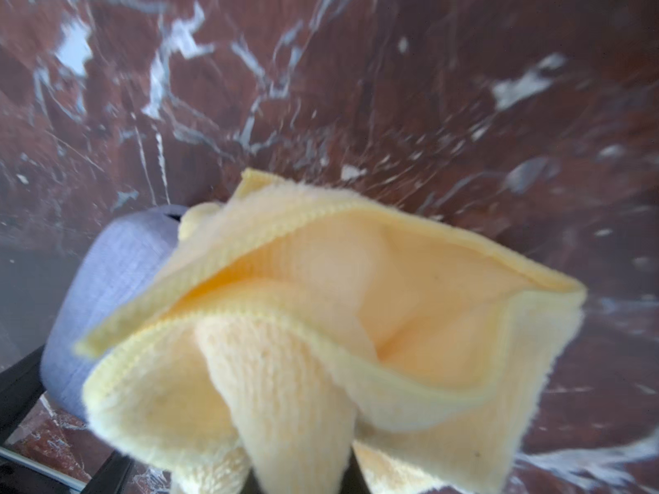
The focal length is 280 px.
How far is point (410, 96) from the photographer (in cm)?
8.7

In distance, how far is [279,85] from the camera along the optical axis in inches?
3.64

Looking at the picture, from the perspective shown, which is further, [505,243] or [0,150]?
[0,150]

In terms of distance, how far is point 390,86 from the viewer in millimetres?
87

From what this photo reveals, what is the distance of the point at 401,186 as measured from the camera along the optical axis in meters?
0.097

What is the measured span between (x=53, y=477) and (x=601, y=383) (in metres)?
0.470

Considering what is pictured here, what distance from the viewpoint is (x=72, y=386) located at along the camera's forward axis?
123 mm

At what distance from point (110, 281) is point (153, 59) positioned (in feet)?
0.255

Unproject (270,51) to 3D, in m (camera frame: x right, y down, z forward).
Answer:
(-0.020, -0.060, 0.089)

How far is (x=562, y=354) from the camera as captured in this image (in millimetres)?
107

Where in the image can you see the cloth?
(344, 321)

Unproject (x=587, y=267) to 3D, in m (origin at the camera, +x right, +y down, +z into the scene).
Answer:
(0.080, 0.006, 0.095)

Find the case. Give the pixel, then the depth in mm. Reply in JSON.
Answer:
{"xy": [109, 291], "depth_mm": 92}

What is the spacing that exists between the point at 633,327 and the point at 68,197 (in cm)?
23.8

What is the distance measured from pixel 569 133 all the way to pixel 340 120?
0.064 m

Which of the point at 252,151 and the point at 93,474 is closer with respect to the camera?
the point at 252,151

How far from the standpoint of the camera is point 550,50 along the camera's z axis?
3.04 inches

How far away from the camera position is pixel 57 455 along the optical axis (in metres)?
0.254
